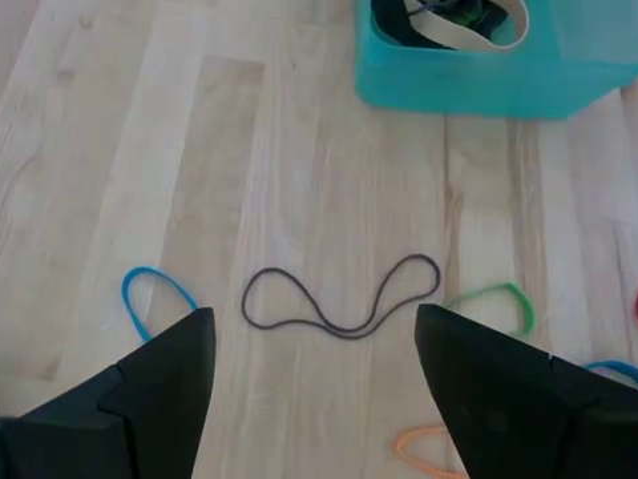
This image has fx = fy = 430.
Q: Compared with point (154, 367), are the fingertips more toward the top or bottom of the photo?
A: Top.
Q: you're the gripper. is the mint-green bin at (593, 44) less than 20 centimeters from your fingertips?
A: No.
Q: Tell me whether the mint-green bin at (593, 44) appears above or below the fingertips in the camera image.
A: Above.
